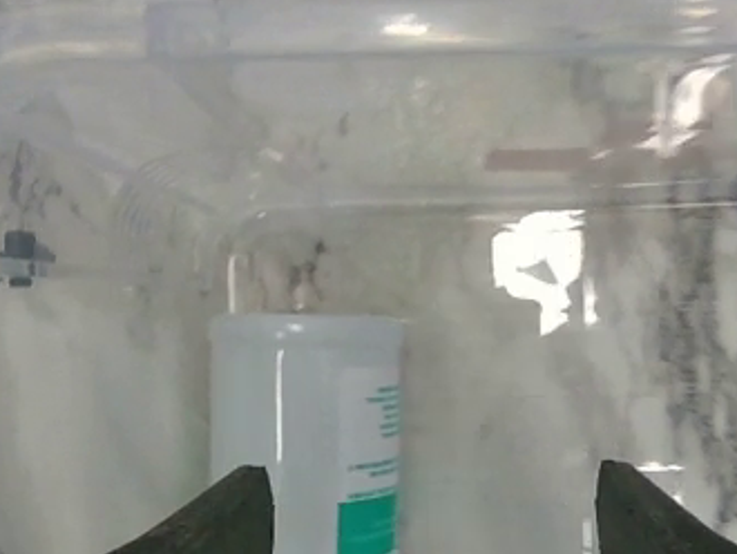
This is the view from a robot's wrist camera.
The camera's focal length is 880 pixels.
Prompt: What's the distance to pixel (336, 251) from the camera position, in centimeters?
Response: 24.0 centimetres

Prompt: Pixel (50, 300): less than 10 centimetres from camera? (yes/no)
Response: no

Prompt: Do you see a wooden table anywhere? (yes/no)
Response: no

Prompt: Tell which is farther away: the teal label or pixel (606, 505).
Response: the teal label

